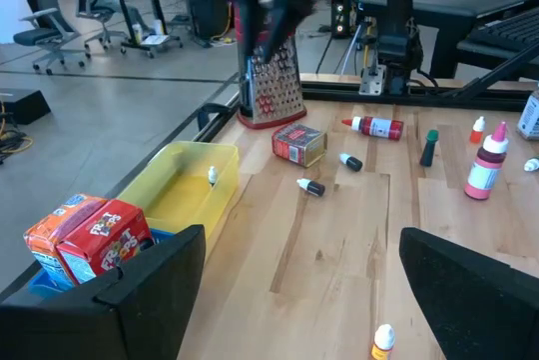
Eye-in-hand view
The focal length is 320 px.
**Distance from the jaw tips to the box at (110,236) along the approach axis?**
About 171 mm.

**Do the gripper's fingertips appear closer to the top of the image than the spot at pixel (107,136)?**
No.

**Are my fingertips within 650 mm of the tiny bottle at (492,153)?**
yes

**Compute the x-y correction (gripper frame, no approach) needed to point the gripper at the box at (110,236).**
165 mm left, 95 mm down.

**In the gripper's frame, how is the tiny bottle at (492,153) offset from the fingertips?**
254 mm right, 42 mm down, 282 mm forward.

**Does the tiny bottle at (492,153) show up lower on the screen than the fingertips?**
No.

